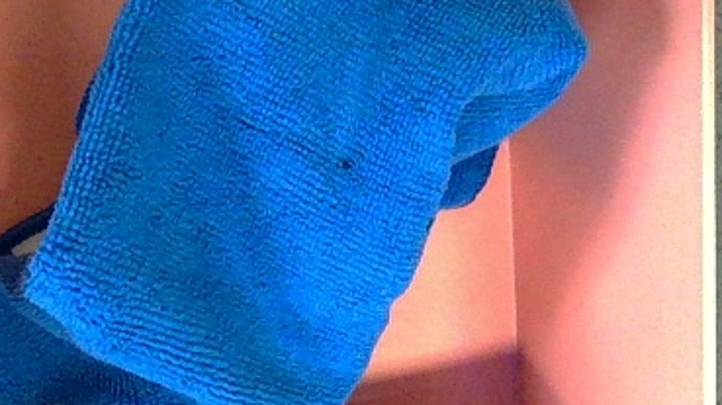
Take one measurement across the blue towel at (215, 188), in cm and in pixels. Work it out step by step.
Physical size ~ 9.8 cm
Opposite edges: (85, 97), (389, 311)
Size in pixels = sqrt((389 - 85)**2 + (311 - 97)**2) = 372 px
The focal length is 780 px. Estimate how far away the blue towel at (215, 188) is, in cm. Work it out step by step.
Depth = focal length * physical size / size in pixels = 780 * 9.8 / 372 = 20.5 cm
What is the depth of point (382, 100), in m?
0.207
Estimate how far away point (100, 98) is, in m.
0.195
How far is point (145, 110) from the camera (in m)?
0.195
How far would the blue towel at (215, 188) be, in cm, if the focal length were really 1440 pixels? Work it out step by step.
Depth = focal length * physical size / size in pixels = 1440 * 9.8 / 372 = 37.9 cm
